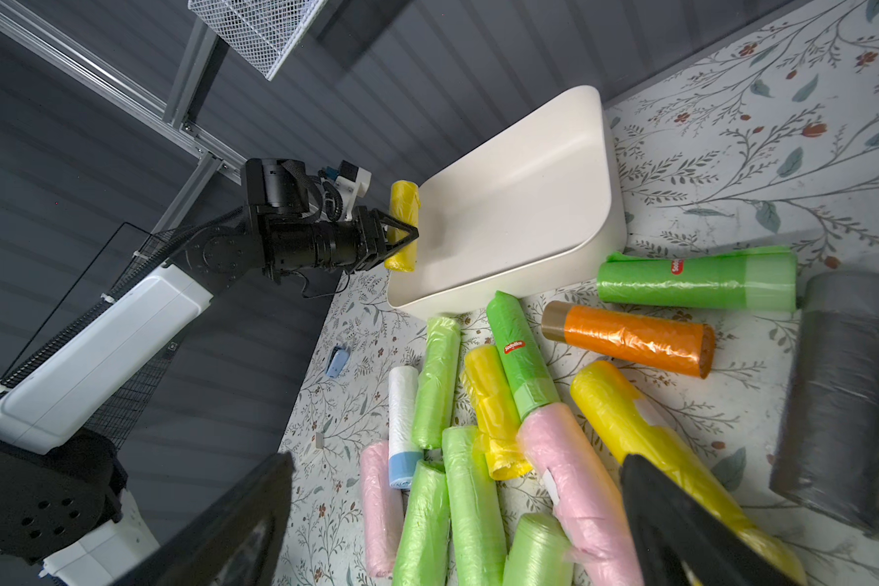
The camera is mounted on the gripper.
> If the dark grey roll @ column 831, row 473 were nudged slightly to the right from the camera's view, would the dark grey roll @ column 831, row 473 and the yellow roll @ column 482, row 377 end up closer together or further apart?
further apart
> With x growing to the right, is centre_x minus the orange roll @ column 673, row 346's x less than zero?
yes
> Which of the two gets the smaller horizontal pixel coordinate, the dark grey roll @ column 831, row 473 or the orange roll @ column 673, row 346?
the orange roll
